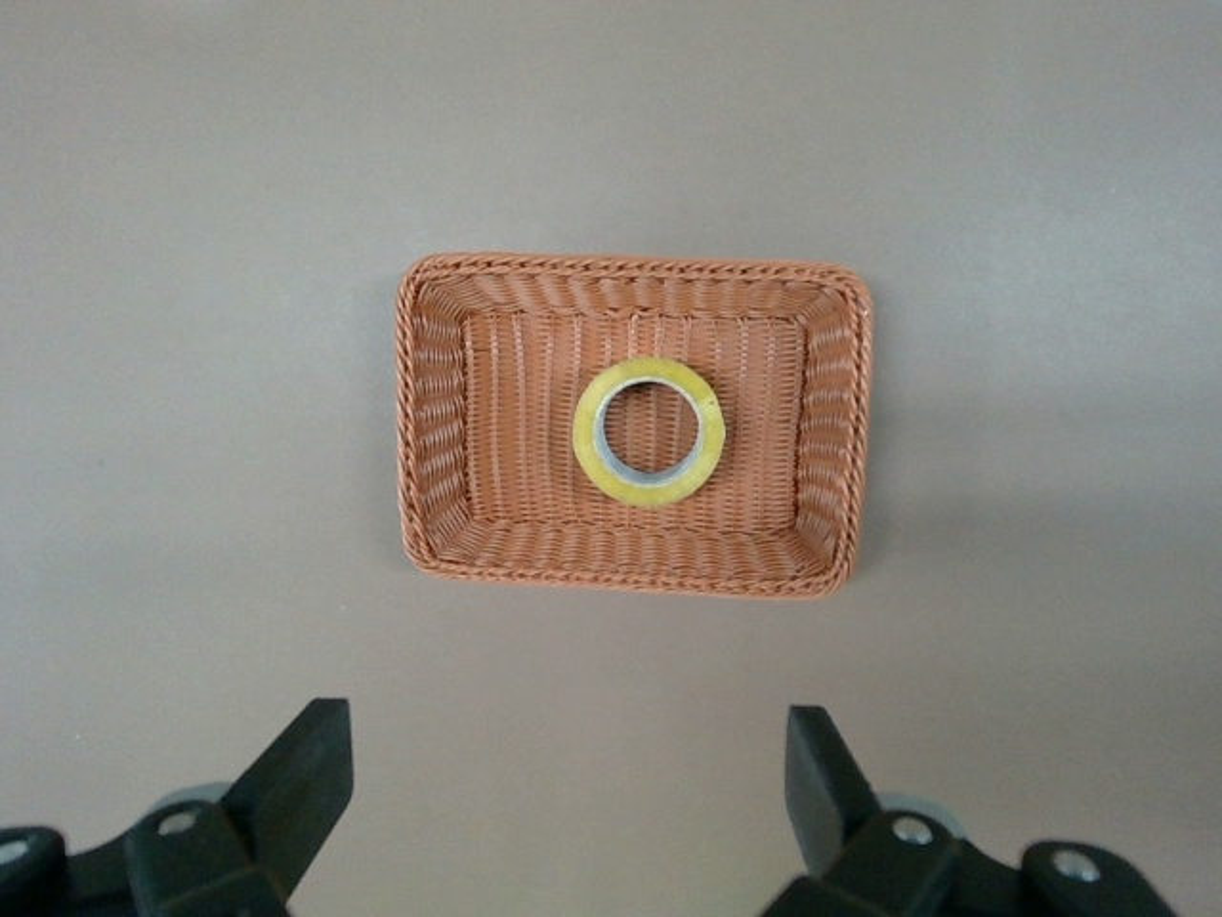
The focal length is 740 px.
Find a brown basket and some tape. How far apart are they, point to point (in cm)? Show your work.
Brown basket: pixel (506, 335), depth: about 60.1 cm
Tape: pixel (638, 488), depth: about 56.2 cm
Difference in the image plane: about 16.2 cm
Depth difference = 60.1 - 56.2 = 3.9 cm
Distance = sqrt(difference in the image plane^2 + depth difference^2) = sqrt(16.2^2 + 3.9^2) = 16.7 cm
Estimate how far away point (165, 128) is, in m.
0.597
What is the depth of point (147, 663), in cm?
66.8
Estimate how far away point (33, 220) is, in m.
0.615
